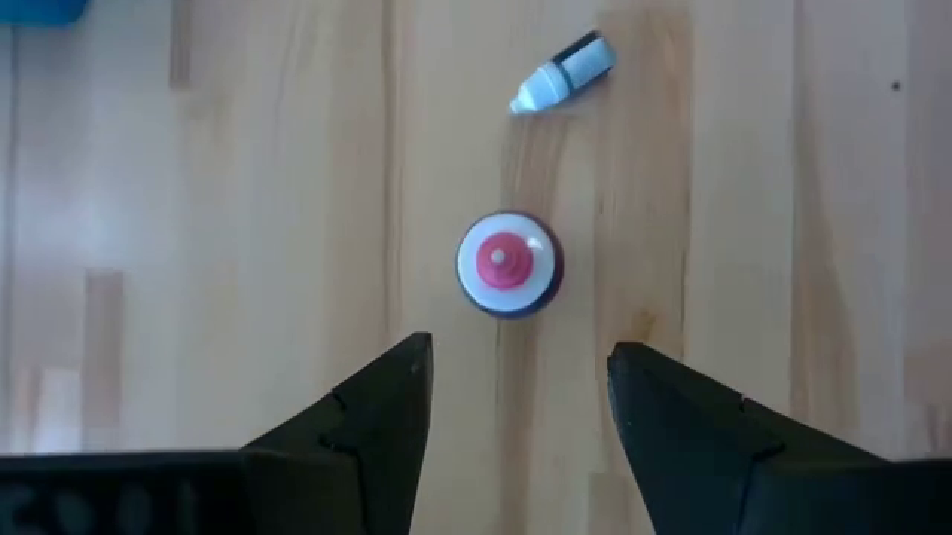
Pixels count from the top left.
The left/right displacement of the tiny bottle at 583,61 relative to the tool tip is 0.034 metres right.
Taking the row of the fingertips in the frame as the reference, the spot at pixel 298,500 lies below it.
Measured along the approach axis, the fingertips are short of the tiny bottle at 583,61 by 0.129 metres.
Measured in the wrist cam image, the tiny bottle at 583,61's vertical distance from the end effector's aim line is 0.070 metres up.
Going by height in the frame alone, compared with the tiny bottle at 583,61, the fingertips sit lower.
